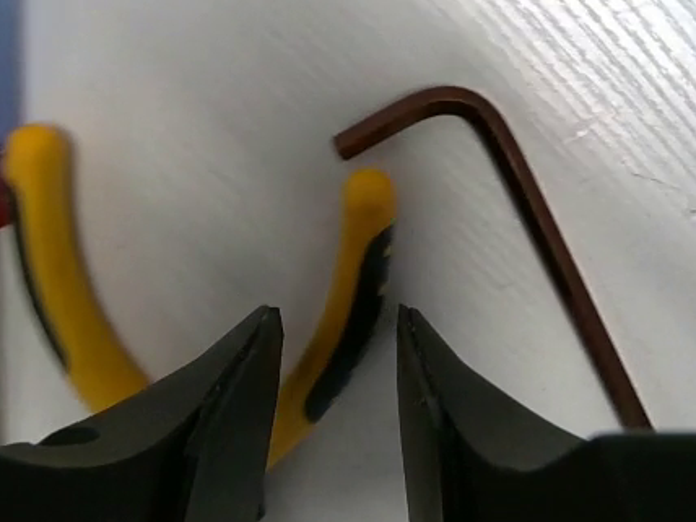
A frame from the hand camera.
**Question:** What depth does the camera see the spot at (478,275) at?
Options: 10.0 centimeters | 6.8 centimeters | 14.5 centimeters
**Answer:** 14.5 centimeters

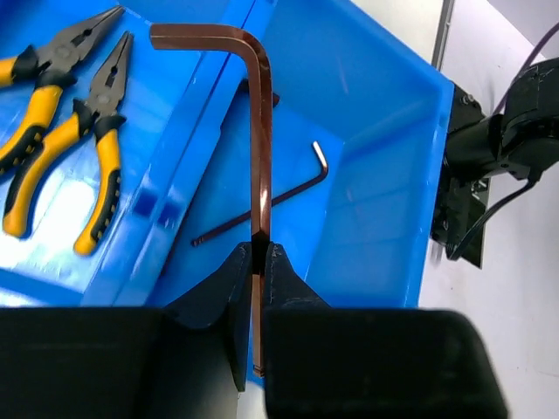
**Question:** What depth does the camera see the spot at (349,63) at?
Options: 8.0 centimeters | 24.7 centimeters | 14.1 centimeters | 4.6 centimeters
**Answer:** 24.7 centimeters

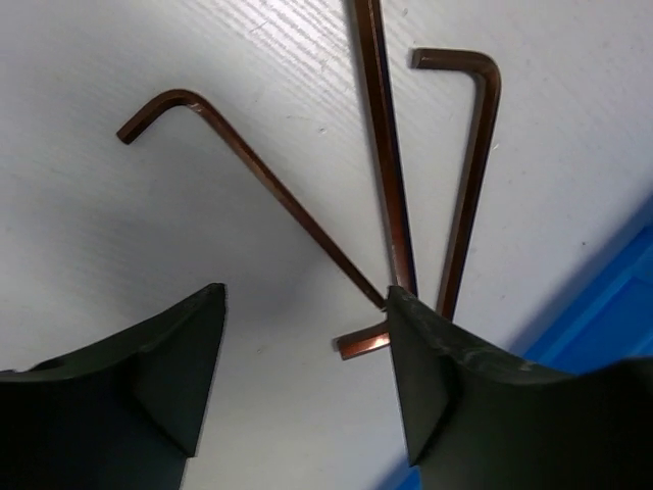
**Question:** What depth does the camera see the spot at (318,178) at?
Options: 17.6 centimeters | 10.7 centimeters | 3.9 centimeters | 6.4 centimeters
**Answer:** 17.6 centimeters

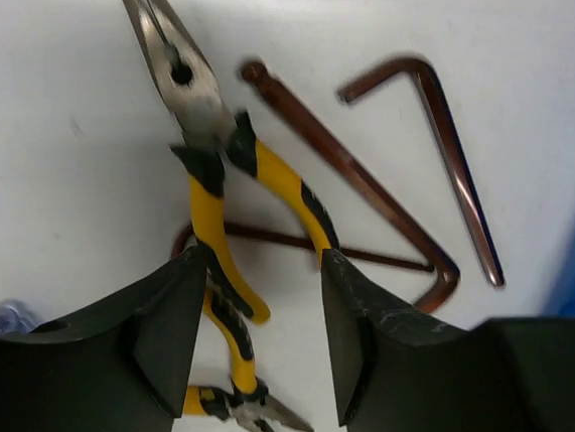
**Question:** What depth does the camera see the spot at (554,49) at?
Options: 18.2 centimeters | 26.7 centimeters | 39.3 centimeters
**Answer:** 18.2 centimeters

